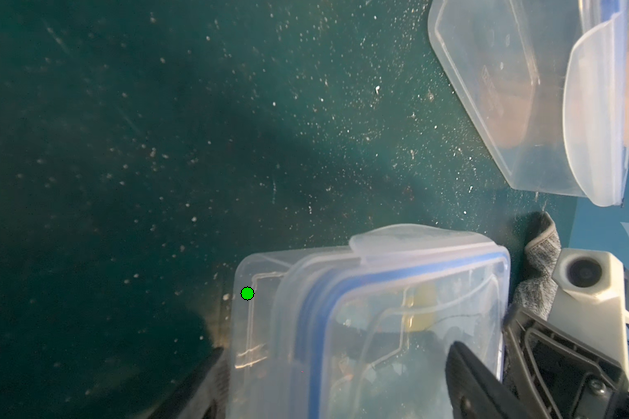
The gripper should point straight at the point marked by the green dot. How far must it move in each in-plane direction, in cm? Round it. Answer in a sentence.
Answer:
Depth aside, aligning with the point marked by the green dot needs a move of 3 cm left and 1 cm up.
